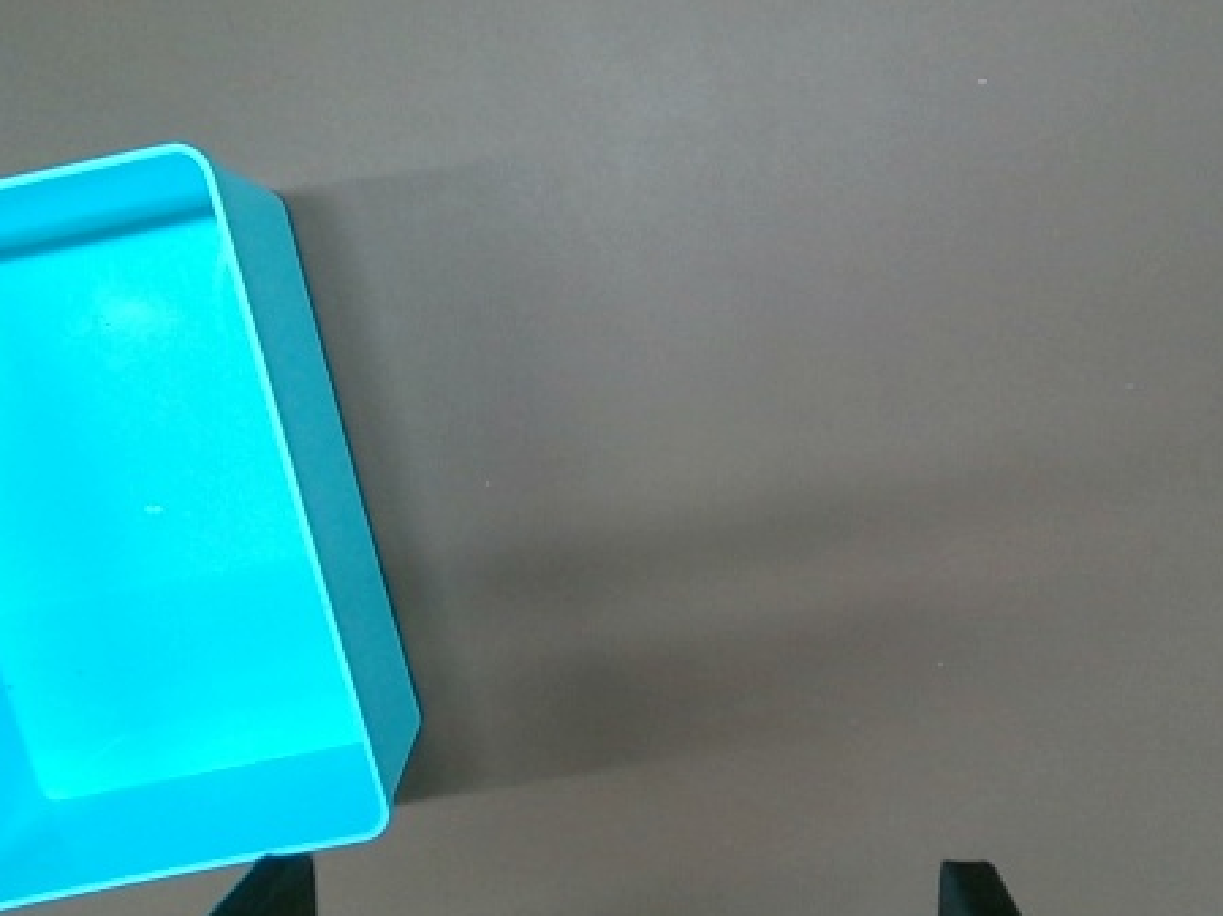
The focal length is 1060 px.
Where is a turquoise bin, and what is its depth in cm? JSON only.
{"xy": [112, 664], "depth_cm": 57.5}
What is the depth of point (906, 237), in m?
0.533
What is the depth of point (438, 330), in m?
0.540
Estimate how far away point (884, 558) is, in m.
0.567
